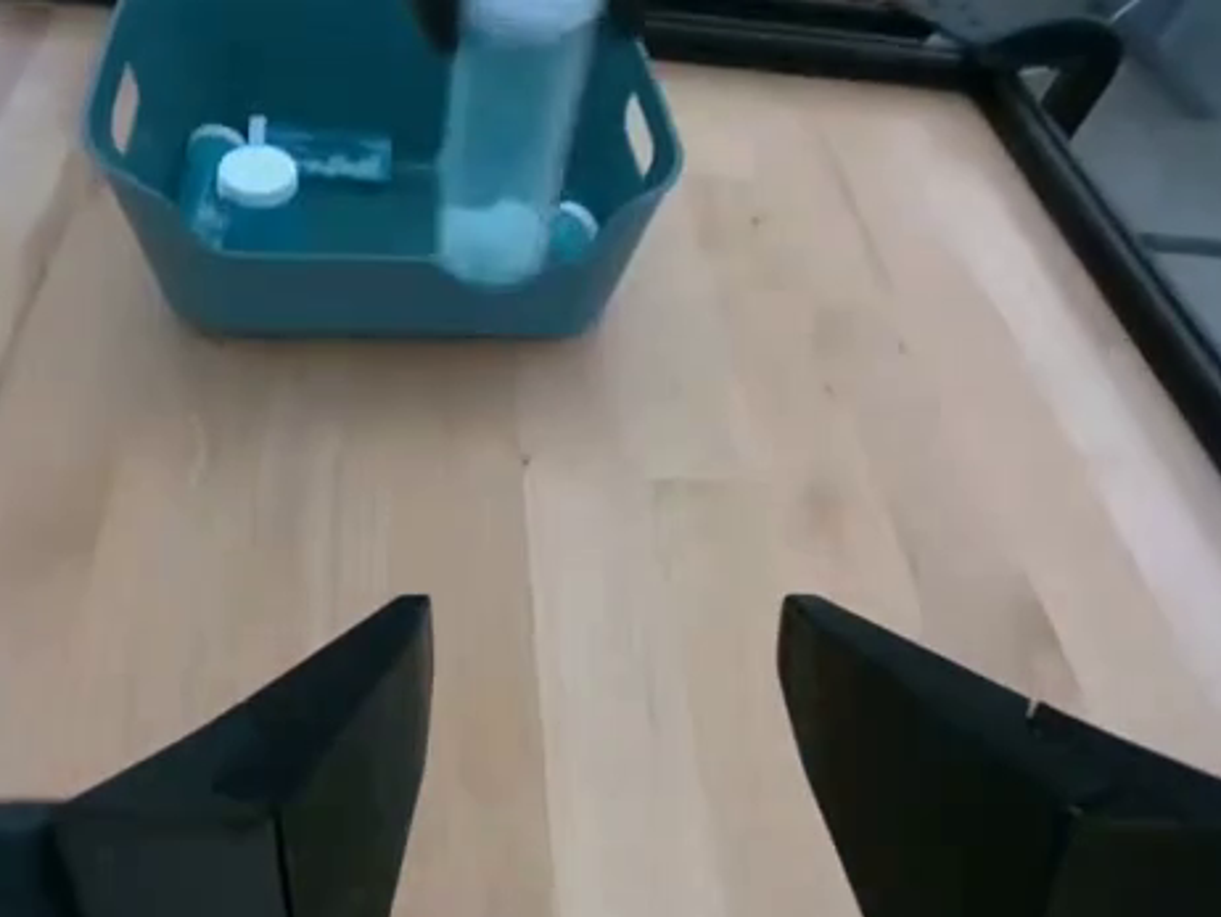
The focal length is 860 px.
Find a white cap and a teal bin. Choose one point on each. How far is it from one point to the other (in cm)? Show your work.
White cap: pixel (257, 167), depth ≈ 29.6 cm
Teal bin: pixel (326, 64), depth ≈ 36.9 cm
Difference in the image plane ≈ 7.2 cm
Depth difference = 36.9 − 29.6 = 7.3 cm
Straight-line distance = √(difference in the image plane² + depth difference²) = √(7.2² + 7.3²) = 10.3 cm
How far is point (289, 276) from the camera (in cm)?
29.8
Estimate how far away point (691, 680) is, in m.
0.271
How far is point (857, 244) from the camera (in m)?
0.422
